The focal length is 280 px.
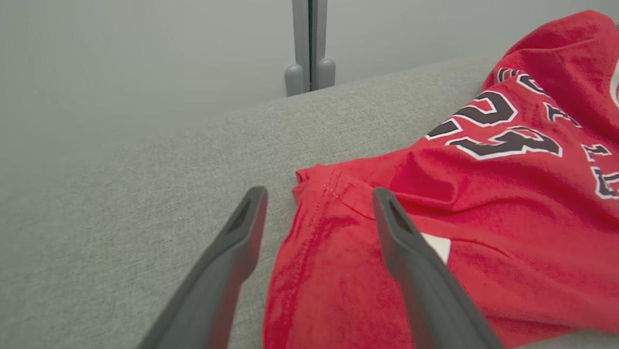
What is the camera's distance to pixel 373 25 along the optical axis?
549 mm

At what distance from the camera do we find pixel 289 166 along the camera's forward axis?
22.1 centimetres

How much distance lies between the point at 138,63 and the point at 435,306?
0.549m

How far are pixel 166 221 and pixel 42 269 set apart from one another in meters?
0.079

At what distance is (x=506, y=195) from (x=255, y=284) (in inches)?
6.32

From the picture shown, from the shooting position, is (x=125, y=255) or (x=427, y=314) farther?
(x=125, y=255)

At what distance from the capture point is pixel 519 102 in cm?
20.7

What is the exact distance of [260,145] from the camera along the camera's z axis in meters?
0.245

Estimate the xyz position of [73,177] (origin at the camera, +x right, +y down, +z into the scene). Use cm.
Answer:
(-19.8, 0.3, 23.8)

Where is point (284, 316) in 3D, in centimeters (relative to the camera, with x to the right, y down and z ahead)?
(-1.2, 6.8, 13.3)

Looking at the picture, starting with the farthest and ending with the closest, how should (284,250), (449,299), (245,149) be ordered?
1. (245,149)
2. (284,250)
3. (449,299)

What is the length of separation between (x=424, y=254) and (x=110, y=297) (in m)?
0.178

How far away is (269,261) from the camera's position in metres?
0.167

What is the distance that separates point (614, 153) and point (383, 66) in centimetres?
50.2

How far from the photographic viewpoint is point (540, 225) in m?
0.159

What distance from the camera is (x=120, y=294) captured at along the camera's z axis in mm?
162

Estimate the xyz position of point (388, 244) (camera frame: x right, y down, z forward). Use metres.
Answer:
(0.024, 0.021, 0.083)

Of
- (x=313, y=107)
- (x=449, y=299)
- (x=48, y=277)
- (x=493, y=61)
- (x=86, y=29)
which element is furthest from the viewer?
(x=86, y=29)

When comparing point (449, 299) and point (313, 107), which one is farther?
point (313, 107)

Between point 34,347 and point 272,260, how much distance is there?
13.4cm

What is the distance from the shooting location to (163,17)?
0.428 m

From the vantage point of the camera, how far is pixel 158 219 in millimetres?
197
